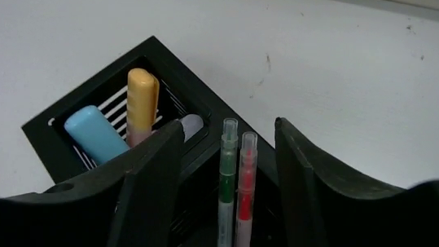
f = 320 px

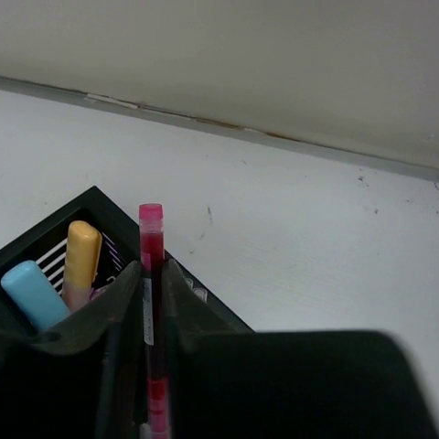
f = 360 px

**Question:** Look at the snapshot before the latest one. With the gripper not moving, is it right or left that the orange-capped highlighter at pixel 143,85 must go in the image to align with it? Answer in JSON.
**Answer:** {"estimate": "right"}

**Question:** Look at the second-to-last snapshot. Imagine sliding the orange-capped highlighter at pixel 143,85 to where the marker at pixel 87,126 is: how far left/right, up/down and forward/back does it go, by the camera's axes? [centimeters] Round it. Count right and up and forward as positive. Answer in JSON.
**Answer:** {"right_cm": -3, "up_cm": -3, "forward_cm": -1}

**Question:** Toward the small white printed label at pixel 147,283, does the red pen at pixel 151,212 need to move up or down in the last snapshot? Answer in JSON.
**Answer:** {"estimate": "down"}

